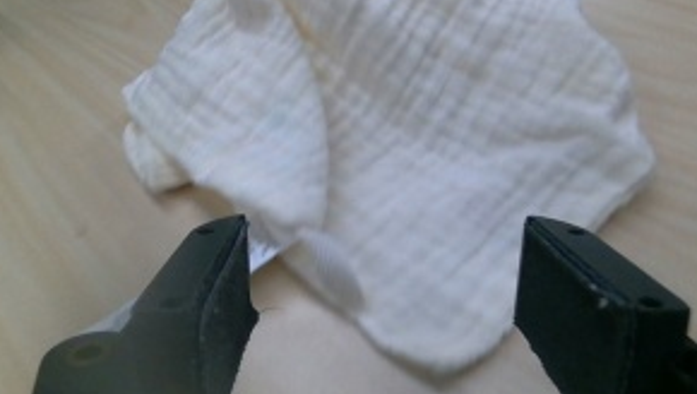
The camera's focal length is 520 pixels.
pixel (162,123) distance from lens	21.0 cm
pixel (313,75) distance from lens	20.5 cm
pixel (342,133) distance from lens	21.8 cm
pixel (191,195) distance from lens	21.3 cm
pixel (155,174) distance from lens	21.7 cm
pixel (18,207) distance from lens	22.7 cm
